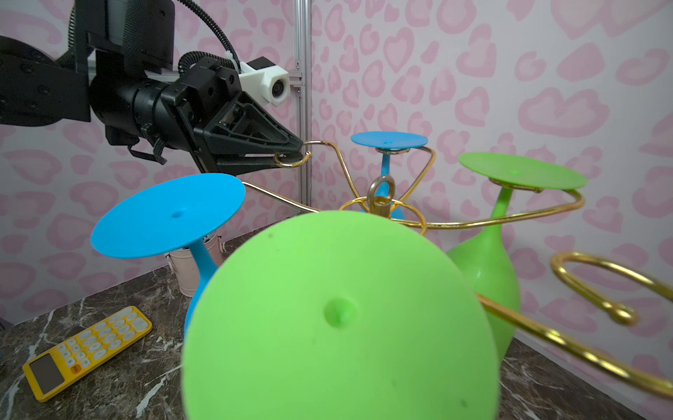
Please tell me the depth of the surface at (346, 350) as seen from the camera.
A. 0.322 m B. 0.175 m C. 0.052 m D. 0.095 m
C
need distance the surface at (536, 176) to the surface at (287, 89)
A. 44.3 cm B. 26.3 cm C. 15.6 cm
B
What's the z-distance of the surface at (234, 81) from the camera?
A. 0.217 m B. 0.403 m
A
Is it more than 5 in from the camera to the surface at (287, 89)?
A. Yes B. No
A
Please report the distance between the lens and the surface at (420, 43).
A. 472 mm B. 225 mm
A
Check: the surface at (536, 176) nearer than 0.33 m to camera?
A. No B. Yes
B
